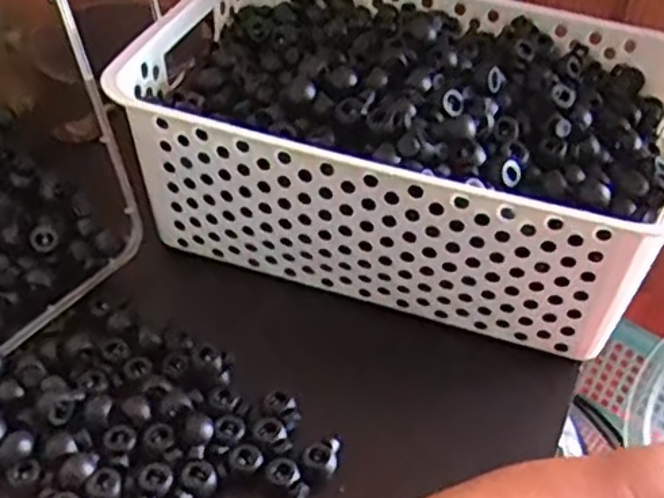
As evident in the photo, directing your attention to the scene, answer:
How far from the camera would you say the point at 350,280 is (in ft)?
1.517

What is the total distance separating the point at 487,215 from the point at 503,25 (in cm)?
20.7

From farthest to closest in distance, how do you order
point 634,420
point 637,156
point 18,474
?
point 634,420
point 637,156
point 18,474

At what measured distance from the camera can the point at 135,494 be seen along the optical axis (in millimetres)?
373

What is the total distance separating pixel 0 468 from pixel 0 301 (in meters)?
0.091

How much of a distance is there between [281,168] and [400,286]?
0.309ft

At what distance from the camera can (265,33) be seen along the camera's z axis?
20.54 inches

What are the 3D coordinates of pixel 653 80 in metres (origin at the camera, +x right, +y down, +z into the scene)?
(0.207, -0.108, 0.517)

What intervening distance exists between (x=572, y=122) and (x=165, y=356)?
0.250 m

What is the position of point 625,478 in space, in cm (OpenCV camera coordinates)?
(11.5, 9.0, 31.5)

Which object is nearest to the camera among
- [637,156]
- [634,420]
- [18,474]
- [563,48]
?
[18,474]

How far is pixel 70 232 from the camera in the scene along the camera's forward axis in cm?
45.9

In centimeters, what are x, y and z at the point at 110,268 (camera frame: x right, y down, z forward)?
(-12.5, 1.1, 47.2)

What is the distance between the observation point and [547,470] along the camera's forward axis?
322 mm

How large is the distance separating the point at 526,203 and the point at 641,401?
1.474 ft

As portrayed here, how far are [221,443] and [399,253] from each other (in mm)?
130

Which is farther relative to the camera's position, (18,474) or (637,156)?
(637,156)

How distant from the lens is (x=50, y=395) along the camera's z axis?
1.282 feet

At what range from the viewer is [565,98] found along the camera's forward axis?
45.0 centimetres

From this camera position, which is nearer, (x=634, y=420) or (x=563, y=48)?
(x=563, y=48)

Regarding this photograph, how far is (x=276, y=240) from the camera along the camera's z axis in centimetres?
45.5

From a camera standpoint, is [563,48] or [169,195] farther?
[563,48]

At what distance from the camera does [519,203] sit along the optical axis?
0.374m
